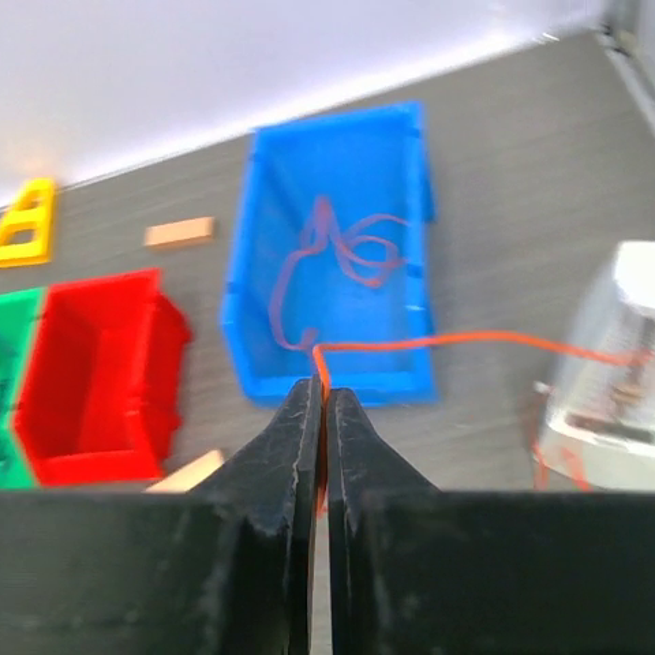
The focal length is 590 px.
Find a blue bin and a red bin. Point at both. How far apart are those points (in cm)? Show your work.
Blue bin: pixel (350, 157), depth: about 54.1 cm
Red bin: pixel (96, 415), depth: about 56.7 cm
Difference across the image: about 34.3 cm
Depth difference = 56.7 - 54.1 = 2.6 cm
Straight-line distance = sqrt(difference across the image^2 + depth difference^2) = sqrt(34.3^2 + 2.6^2) = 34.4 cm
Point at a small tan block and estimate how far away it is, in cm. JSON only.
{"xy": [172, 235], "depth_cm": 63.8}
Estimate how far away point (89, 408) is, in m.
0.573
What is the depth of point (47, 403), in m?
0.523
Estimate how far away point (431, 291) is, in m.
0.535
